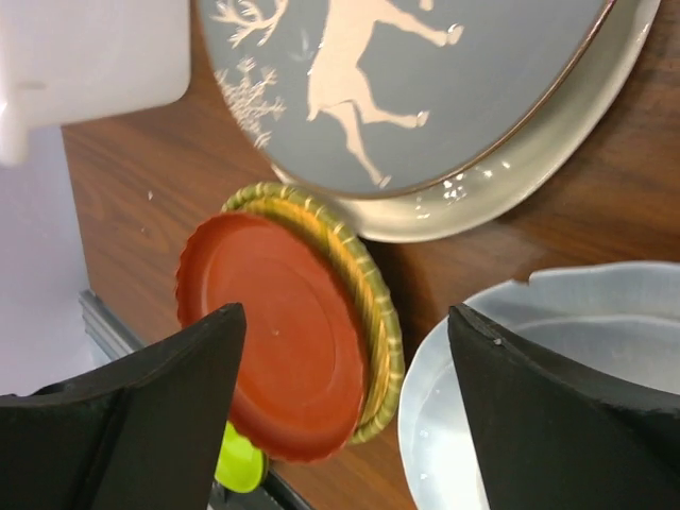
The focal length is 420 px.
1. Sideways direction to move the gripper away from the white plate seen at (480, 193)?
left
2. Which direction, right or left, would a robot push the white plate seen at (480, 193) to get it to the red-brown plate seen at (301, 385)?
left
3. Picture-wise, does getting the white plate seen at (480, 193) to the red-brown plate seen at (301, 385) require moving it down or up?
down
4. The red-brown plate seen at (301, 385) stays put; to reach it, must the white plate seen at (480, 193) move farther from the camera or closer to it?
farther
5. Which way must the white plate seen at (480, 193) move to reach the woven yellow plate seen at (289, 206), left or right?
left
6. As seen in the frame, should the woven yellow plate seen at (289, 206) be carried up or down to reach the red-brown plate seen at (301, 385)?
down
